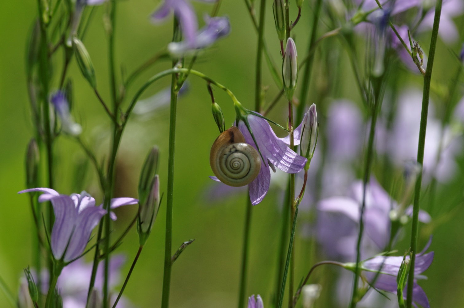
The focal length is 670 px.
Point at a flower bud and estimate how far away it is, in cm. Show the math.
Location: (149, 212)
Edges: (140, 245), (157, 174)
Span in pixels = √((157 − 140)² + (245 − 174)²) = 73 px
Real span ≈ 1.6 cm
Distance = focal length × real span / span in pixels = 670 × 1.6 / 73 = 14.7 cm
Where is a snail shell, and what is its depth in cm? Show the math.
Location: (234, 159)
Edges: (222, 132), (245, 184)
Span in pixels = √((245 − 222)² + (184 − 132)²) = 57 px
Real span ≈ 1.2 cm
Distance = focal length × real span / span in pixels = 670 × 1.2 / 57 = 14.1 cm
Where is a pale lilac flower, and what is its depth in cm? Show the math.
Location: (73, 220)
Edges: (50, 241), (132, 198)
Span in pixels = √((132 − 50)² + (241 − 198)²) = 93 px
Real span ≈ 2.0 cm
Distance = focal length × real span / span in pixels = 670 × 2.0 / 93 = 14.4 cm
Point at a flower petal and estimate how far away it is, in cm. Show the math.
Location: (272, 145)
Edges: (240, 121), (299, 171)
Span in pixels = √((299 − 240)² + (171 − 121)²) = 77 px
Real span ≈ 1.7 cm
Distance = focal length × real span / span in pixels = 670 × 1.7 / 77 = 14.8 cm
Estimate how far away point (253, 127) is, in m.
0.14
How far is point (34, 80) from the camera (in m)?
0.19
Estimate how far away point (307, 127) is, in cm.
14.3
